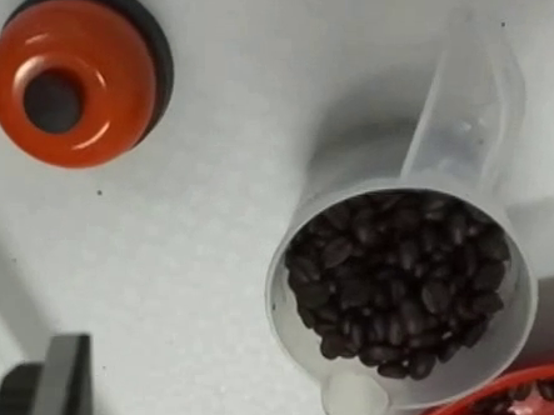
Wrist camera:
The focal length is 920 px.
distance camera the surface at <166, 26>
(A) 36 cm
(B) 18 cm
A
Taking the surface at <472, 348> as the closer one, how much farther is the surface at <69, 275>?
(A) 9 cm
(B) 5 cm
A
In this photo, does the surface at <378, 374> lie less than 20 cm from the point the shot was taken from?
(A) Yes
(B) No
B
What depth would a depth sensor at the camera report for the surface at <310, 29>?
(A) 75 cm
(B) 8 cm
(C) 16 cm
(D) 35 cm
D
How far does the camera sit from the surface at <39, 11>?
(A) 140 cm
(B) 33 cm
(C) 68 cm
B
Give me the depth of the surface at <442, 99>.
(A) 78 cm
(B) 36 cm
(C) 16 cm
(D) 169 cm
B
